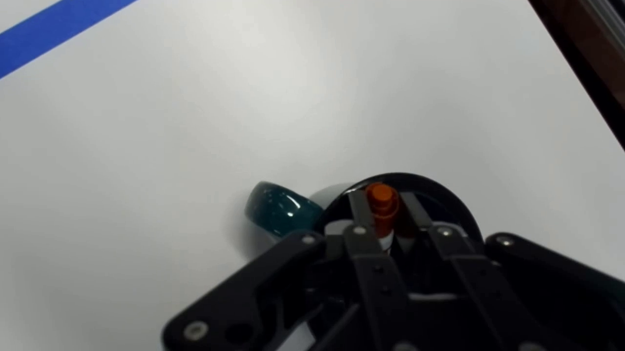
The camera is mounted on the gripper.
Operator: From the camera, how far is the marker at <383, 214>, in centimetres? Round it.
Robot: 15
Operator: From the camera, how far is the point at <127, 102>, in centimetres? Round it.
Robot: 24
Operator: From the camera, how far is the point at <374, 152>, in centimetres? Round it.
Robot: 27
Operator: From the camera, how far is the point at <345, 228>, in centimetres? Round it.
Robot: 13
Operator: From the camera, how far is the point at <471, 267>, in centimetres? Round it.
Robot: 10
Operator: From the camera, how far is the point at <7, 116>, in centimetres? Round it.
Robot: 22
